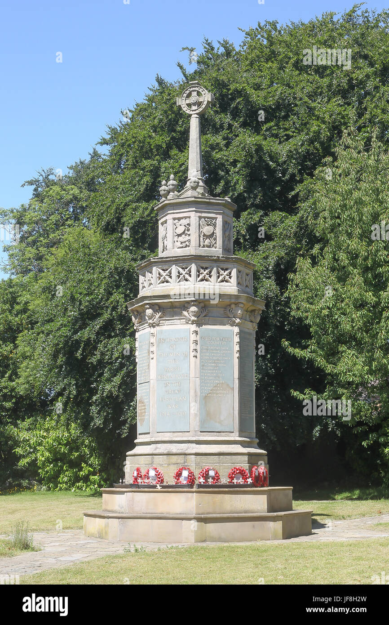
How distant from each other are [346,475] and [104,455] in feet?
34.5

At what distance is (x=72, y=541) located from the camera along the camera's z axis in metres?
13.9

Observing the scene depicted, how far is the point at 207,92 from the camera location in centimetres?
1852

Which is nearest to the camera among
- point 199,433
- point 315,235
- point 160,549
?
point 160,549

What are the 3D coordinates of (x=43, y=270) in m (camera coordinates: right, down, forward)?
(-10.40, -2.89, 47.00)

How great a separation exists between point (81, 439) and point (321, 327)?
11961 mm

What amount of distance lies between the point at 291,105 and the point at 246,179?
4.18 m

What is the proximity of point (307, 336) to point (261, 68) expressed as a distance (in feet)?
40.8

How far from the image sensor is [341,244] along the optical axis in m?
23.2

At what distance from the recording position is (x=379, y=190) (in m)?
22.6

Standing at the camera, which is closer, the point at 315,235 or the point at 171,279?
the point at 171,279

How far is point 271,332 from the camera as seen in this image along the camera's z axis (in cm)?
2569

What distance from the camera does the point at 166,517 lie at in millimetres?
13062

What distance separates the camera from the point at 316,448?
2986 cm

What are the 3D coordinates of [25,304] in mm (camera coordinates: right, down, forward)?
(-10059, -494, 40625)

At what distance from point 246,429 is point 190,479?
2295 millimetres

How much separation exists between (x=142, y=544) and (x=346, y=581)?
5315 millimetres

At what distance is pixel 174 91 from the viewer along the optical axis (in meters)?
30.0

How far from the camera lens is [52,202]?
48438mm

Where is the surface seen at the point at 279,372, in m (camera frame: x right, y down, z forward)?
(3.38, 2.39, 27.27)

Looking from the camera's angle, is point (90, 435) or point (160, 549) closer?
point (160, 549)
